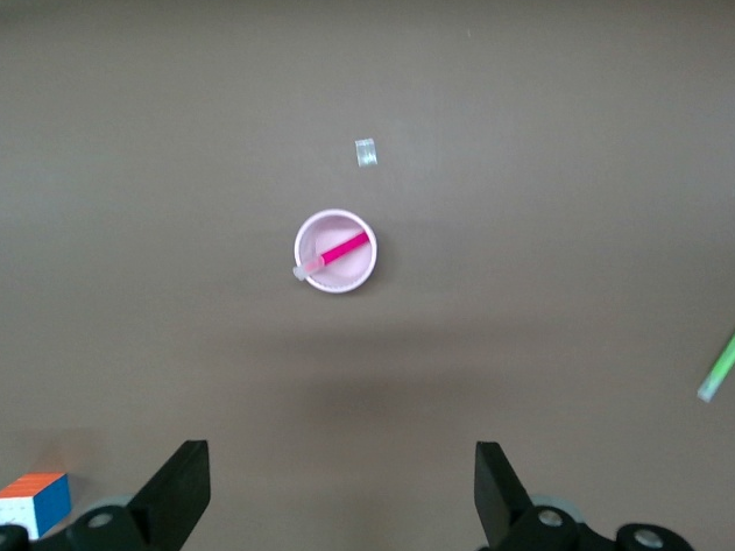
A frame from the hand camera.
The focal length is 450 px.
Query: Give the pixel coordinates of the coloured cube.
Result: x=32, y=500
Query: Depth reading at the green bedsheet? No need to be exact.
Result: Not in the image.
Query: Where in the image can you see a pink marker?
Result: x=343, y=251
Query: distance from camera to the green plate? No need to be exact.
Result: Not in frame.
